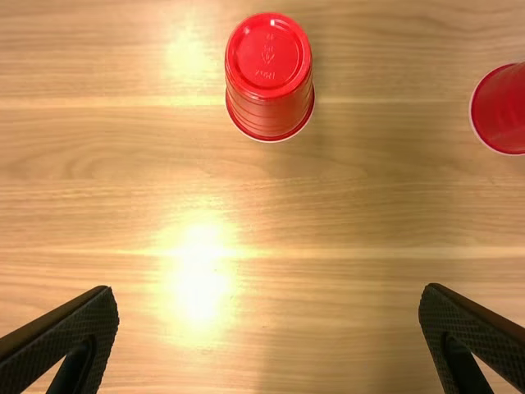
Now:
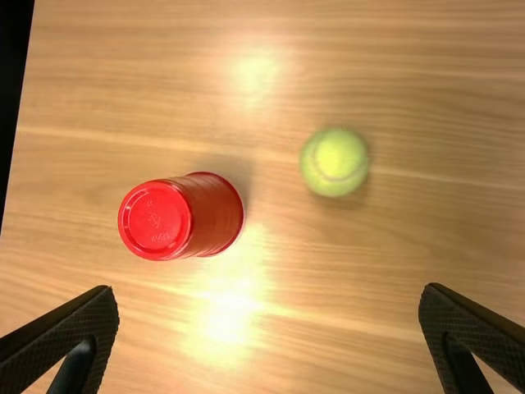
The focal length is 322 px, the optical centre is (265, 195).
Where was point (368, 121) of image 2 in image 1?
hidden
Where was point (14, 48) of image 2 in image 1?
out of view
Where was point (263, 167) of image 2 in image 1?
[195, 112]
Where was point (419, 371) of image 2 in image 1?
[369, 284]
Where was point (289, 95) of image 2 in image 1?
[210, 36]
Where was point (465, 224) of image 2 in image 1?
[392, 140]
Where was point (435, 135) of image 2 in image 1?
[355, 59]
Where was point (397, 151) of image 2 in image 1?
[322, 79]
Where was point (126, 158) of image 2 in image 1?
[48, 123]
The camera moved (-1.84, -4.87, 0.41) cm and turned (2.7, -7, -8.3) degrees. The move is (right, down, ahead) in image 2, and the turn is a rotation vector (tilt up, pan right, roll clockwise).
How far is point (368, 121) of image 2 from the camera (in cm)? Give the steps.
In image 1: hidden, so can't triangulate
Depth: about 33.4 cm
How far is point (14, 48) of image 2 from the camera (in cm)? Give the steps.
In image 1: out of view, so can't triangulate
Depth: about 40.9 cm
